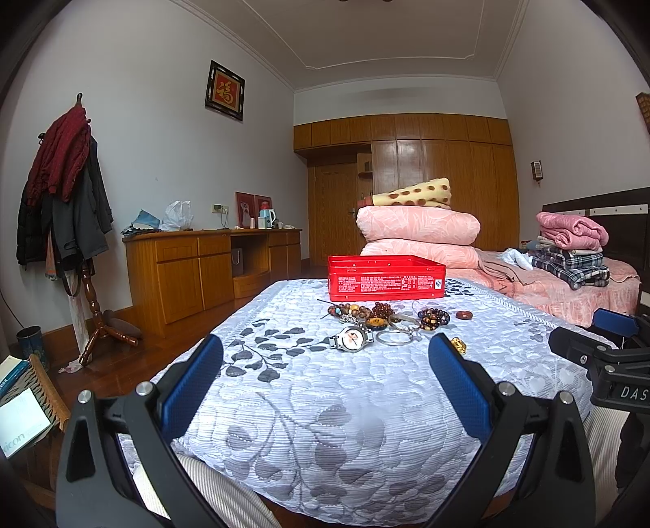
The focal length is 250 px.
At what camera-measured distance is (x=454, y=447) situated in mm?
127

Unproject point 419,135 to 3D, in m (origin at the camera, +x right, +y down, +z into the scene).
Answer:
(1.430, -2.034, 3.293)

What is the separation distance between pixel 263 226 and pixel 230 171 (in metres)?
0.784

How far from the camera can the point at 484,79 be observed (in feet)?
8.881

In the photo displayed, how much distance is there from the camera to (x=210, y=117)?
214.3 cm

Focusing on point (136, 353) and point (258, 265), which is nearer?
point (136, 353)

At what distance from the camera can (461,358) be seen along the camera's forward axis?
0.083m

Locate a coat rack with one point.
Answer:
(87, 290)

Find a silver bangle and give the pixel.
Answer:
(394,337)

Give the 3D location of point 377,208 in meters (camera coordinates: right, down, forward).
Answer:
(0.267, -0.309, 1.277)

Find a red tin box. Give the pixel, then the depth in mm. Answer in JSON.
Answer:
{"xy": [386, 278], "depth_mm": 480}

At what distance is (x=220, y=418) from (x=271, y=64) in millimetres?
4369

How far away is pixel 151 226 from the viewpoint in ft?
4.634

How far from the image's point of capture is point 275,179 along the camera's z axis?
352.3 cm

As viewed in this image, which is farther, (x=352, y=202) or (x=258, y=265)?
(x=352, y=202)

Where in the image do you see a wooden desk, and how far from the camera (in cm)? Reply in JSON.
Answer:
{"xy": [195, 268], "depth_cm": 164.6}

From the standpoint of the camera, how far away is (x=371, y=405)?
0.176 meters

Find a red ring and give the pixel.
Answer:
(463, 315)

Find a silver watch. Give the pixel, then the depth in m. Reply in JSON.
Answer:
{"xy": [352, 338], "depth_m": 0.280}

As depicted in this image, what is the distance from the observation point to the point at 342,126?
3680 millimetres

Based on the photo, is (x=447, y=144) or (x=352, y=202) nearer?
(x=447, y=144)

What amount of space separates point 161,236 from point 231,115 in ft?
6.401

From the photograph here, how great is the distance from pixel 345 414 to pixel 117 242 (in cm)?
199.0
